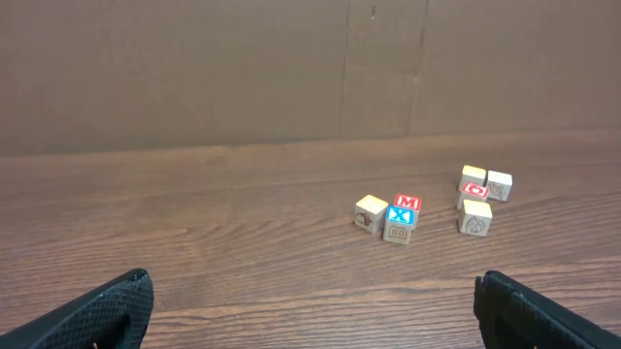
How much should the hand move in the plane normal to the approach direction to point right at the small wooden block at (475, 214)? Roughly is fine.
19 cm to the right; 13 cm down
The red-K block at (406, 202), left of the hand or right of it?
right
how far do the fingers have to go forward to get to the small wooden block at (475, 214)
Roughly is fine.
24 cm
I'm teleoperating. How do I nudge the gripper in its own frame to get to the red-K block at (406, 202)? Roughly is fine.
12 cm to the right; 13 cm down; 27 cm forward
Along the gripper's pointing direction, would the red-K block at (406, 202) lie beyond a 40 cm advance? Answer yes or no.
no
